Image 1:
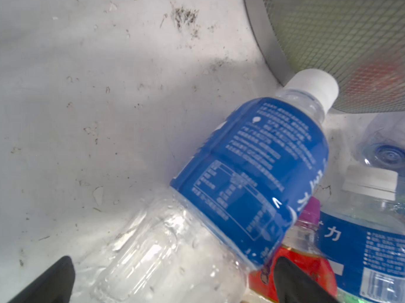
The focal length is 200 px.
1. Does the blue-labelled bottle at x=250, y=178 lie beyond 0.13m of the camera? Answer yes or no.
No
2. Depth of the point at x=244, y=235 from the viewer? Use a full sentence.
The image puts the point at x=244, y=235 at a depth of 0.087m.
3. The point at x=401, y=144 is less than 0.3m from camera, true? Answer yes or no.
Yes
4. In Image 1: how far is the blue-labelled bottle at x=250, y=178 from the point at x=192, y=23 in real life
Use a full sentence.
distance from the point at x=192, y=23 to the blue-labelled bottle at x=250, y=178 is roughly 0.108m
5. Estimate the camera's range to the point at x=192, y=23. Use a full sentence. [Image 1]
As far as I can tell, the point at x=192, y=23 is 0.137m from the camera.
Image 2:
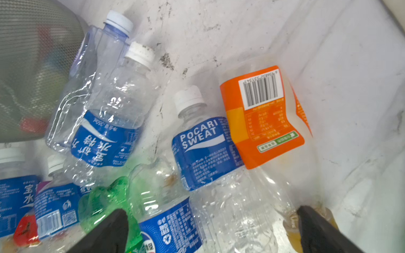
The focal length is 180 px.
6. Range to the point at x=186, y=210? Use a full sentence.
As far as I can tell, the point at x=186, y=210 is 0.180m from the camera.
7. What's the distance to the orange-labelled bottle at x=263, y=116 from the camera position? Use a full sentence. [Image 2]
Along the camera's viewing axis, the orange-labelled bottle at x=263, y=116 is 0.156m out.
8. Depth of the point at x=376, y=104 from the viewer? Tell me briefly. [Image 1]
The camera depth at the point at x=376, y=104 is 0.160m.
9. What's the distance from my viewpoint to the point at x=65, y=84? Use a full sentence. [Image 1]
As far as I can tell, the point at x=65, y=84 is 0.104m from the camera.
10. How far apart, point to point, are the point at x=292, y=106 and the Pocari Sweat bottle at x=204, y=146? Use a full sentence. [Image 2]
distance from the point at x=292, y=106 to the Pocari Sweat bottle at x=204, y=146 is roughly 0.088m
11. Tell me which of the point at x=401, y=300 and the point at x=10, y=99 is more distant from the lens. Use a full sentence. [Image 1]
Of the point at x=401, y=300 and the point at x=10, y=99, the camera is farther from the point at x=401, y=300.
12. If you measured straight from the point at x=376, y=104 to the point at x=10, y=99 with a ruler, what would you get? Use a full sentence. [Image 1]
A straight line from the point at x=376, y=104 to the point at x=10, y=99 would be 0.233m long.
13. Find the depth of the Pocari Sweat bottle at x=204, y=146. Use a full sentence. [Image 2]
The Pocari Sweat bottle at x=204, y=146 appears at a camera distance of 0.154m.
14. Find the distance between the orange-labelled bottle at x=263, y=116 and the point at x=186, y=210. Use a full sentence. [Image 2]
The orange-labelled bottle at x=263, y=116 and the point at x=186, y=210 are 0.110m apart.
